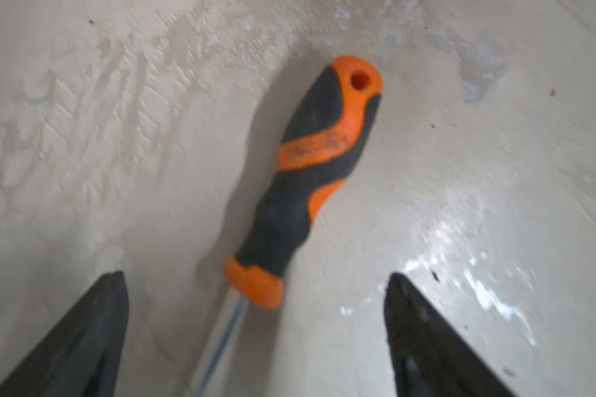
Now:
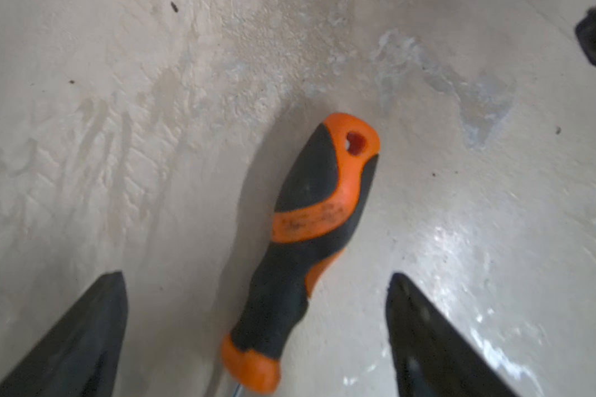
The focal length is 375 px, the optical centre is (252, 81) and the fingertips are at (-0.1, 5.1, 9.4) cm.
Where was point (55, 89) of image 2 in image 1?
[75, 27]
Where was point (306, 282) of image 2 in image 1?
[310, 207]
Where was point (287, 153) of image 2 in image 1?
[293, 98]
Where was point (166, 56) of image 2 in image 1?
[181, 3]
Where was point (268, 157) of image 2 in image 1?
[274, 101]
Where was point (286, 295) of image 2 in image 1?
[291, 217]
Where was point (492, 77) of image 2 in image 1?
[491, 39]
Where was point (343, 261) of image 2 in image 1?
[344, 195]
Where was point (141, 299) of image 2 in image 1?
[150, 226]
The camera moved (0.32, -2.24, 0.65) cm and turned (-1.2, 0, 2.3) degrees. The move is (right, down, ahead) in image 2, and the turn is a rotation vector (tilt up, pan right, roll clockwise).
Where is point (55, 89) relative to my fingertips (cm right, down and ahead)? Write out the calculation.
In image 1: (75, 27)
Lens distortion: small
Without the rotation = (75, 27) rotated by (1.2, 0, -2.3) degrees = (72, 26)
Disparity in y = 26 - 89 = -63 px
Pixels from centre = 26 - 81 = -55 px
Depth = (focal length * move down - pixels from centre * move ahead) / disparity = (375 * (-2.24) - (-55) * 0.65) / (-63) = (-840 - (-35.75)) / (-63) = -804.25 / (-63) = 12.8 cm
Right of the camera = (x - centre x) * depth / focal length = (55 - 252) * 12.8 / 375 = -6.7 cm
Down from the camera = (y - centre y) * depth / focal length = (89 - 81) * 12.8 / 375 = 0.3 cm
From the fingertips = (right, down, depth) - fingertips = (-6.7, 0.3, 12.8) - (-0.1, 5.1, 9.4) = (-6.6, -4.8, 3.4) cm
Between the fingers? no
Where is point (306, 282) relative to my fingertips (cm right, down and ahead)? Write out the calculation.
In image 1: (310, 207)
Lens distortion: small
Without the rotation = (310, 207) rotated by (1.2, 0, -2.3) degrees = (314, 196)
Disparity in y = 196 - 282 = -86 px
Pixels from centre = 196 - 81 = 115 px
Depth = (focal length * move down - pixels from centre * move ahead) / disparity = (375 * (-2.24) - 115 * 0.65) / (-86) = (-840 - 74.75) / (-86) = -914.75 / (-86) = 10.6 cm
Right of the camera: about 1.6 cm
Down from the camera: about 5.3 cm
From the fingertips = (right, down, depth) - fingertips = (1.6, 5.3, 10.6) - (-0.1, 5.1, 9.4) = (1.7, 0.2, 1.2) cm
Between the fingers? maybe
